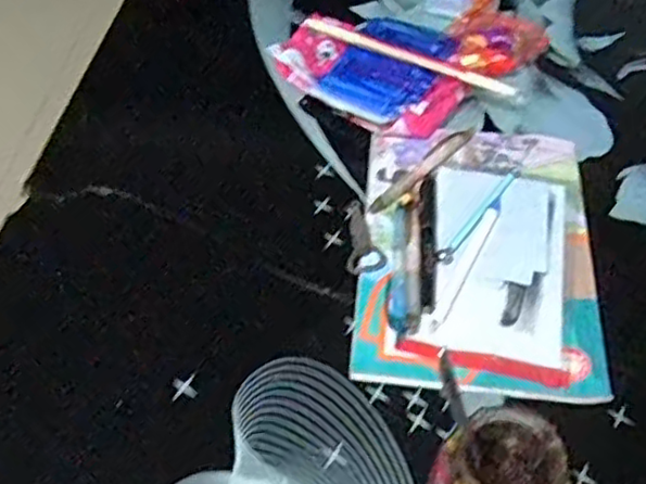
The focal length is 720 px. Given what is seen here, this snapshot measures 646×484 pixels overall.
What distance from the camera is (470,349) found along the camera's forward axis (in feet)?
1.753

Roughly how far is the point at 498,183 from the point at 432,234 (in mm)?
84

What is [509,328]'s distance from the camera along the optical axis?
545 mm

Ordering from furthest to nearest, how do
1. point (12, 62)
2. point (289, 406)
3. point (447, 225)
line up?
point (12, 62), point (447, 225), point (289, 406)

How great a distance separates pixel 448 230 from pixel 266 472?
24.3 cm

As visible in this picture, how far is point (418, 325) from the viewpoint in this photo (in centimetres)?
54.3

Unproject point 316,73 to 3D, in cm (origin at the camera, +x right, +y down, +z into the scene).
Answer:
(-0.7, -16.9, 71.9)

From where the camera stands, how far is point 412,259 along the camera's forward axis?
0.577 meters

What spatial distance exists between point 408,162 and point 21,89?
1.420 m

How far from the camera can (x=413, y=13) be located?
782 mm

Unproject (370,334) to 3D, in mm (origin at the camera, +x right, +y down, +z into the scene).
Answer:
(36, 70, 539)

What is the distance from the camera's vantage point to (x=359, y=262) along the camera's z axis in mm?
584

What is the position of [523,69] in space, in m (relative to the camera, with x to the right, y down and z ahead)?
(0.203, -0.174, 0.728)

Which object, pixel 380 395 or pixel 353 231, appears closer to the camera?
pixel 380 395

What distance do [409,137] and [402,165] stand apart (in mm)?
35

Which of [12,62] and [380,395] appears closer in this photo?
[380,395]

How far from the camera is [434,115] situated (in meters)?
0.670

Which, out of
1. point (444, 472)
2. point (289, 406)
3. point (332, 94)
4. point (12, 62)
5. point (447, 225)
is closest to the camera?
point (444, 472)

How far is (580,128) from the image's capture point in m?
0.690

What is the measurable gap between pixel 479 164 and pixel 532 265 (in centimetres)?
11.9

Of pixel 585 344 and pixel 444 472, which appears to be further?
pixel 585 344

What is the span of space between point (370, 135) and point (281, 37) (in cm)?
16.3

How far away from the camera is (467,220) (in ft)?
1.967
